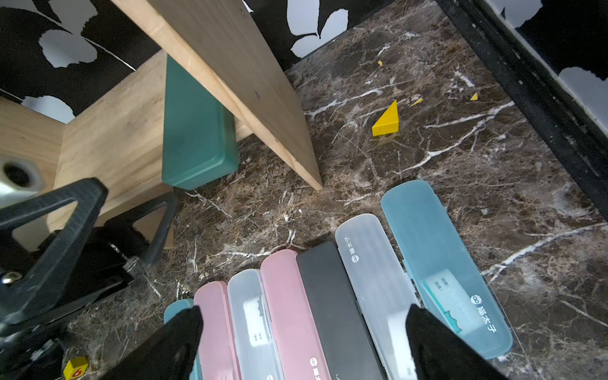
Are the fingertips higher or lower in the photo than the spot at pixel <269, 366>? higher
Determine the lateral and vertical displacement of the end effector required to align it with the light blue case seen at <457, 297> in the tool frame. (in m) right 0.195 m / down 0.139 m
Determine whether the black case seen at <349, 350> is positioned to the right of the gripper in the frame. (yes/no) yes
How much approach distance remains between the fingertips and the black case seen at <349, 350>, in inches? 4.6 in
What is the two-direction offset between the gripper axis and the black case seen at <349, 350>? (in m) right 0.067 m / down 0.229 m
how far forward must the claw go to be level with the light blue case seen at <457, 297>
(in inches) 4.9 in
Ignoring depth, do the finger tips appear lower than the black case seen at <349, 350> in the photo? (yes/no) no
